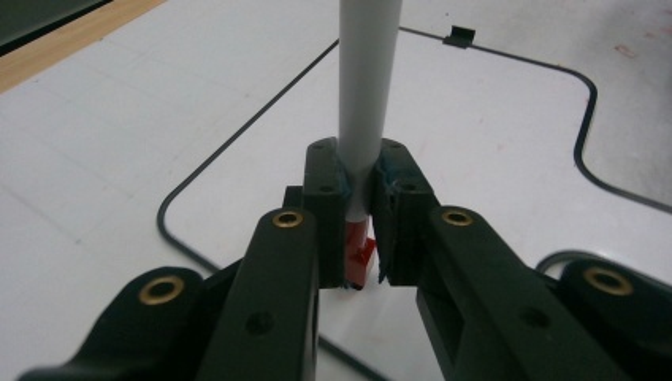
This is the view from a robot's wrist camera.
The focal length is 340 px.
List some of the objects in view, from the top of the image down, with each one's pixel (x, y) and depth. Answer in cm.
- black clip: [460, 37], 23.0 cm
- red plastic part: [358, 248], 11.8 cm
- black cable: [563, 259], 13.5 cm

